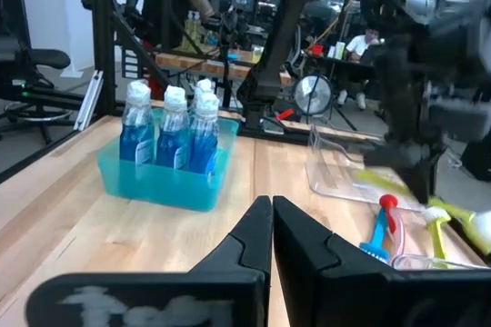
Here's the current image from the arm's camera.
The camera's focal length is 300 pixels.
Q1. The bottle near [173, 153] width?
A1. About 1.5 in.

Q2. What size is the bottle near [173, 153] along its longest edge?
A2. About 4.4 in.

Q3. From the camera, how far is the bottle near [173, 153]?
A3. About 16.3 in.

